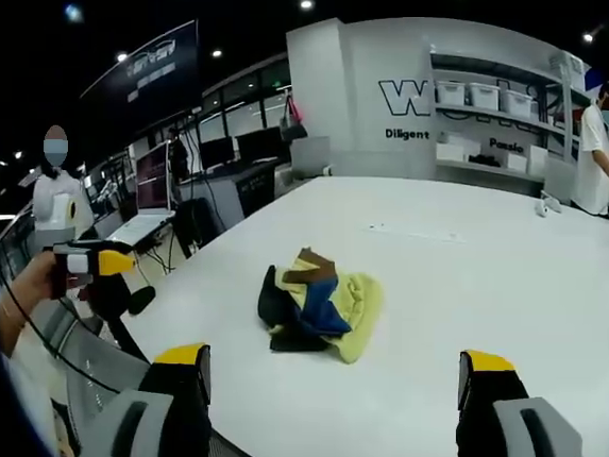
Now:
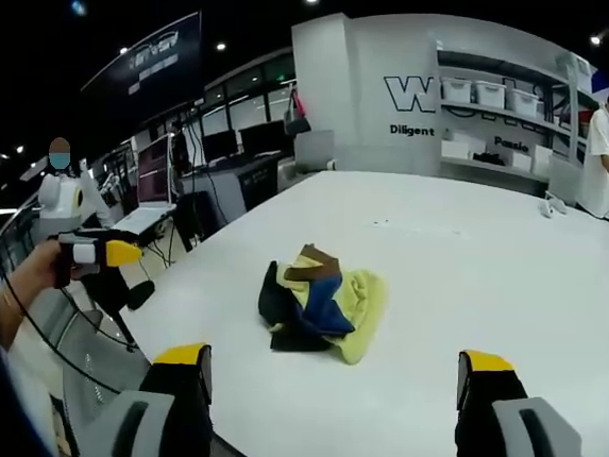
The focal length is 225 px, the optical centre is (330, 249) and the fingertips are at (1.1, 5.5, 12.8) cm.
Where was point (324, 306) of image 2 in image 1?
[322, 307]
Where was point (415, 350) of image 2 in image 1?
[411, 349]
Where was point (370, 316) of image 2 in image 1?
[366, 317]
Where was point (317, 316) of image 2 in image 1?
[315, 317]
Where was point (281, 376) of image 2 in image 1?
[281, 377]
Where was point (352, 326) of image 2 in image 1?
[349, 327]
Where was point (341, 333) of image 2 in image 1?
[338, 333]
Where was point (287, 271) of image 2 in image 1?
[285, 274]
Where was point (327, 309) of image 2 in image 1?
[325, 310]
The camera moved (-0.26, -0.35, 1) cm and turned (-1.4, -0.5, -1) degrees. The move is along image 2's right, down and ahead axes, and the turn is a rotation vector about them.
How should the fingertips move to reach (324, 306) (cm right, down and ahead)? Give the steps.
Same point in image 1: (322, 307)
Lens distortion: small
With the camera's turn undone = (322, 307) rotated by (1.4, 0.5, 1) degrees = (323, 301)
Parallax in y = 301 - 306 = -5 px, too small to triangulate
Depth: about 29.1 cm
Right of the camera: about -0.8 cm
Down from the camera: about 7.6 cm
From the fingertips = (right, down, depth) - fingertips = (-0.8, 7.6, 29.1) - (1.1, 5.5, 12.8) = (-1.9, 2.1, 16.3) cm
Would closing now pinch that exact spot? no
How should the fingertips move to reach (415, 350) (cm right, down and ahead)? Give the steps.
Same point in image 1: (411, 349)
Lens distortion: too large to triangulate
Depth: about 27.9 cm
Right of the camera: about 12.0 cm
Down from the camera: about 14.3 cm
From the fingertips = (right, down, depth) - fingertips = (12.0, 14.3, 27.9) - (1.1, 5.5, 12.8) = (10.9, 8.8, 15.1) cm
Would closing now pinch that exact spot? no
